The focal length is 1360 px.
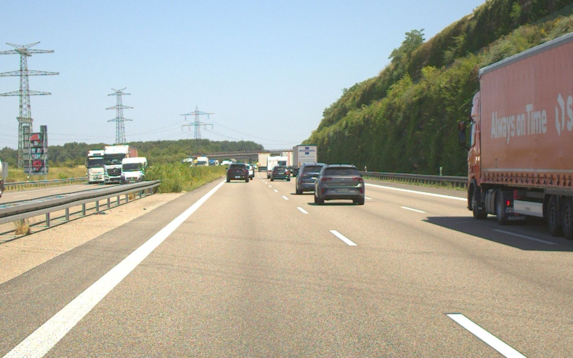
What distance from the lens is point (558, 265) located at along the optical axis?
66.9 feet

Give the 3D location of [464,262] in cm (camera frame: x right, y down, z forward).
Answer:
(272, 127, 2082)

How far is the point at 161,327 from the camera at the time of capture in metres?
12.8

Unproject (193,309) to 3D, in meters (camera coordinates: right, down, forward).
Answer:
(-0.98, 1.36, 14.26)

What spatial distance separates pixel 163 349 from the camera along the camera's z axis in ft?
36.6

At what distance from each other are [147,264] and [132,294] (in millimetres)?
4655

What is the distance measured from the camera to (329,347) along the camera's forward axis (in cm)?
1139

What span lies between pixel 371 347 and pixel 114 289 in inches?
223

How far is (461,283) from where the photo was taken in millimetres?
17440

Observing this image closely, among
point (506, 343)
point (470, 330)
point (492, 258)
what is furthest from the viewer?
point (492, 258)

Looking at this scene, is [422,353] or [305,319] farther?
[305,319]

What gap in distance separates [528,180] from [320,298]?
1688 cm

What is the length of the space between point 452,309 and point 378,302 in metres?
1.01

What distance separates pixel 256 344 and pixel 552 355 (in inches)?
96.3

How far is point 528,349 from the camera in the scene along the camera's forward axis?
11.3 m

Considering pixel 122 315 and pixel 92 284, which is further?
pixel 92 284

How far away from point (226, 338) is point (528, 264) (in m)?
9.73

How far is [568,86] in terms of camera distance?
90.6ft

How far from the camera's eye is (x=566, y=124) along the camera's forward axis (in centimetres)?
2774

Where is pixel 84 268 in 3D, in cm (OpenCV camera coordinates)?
(-289, 127, 1938)

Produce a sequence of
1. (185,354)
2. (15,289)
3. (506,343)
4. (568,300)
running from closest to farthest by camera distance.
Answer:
(185,354)
(506,343)
(568,300)
(15,289)

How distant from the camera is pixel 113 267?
19.5m
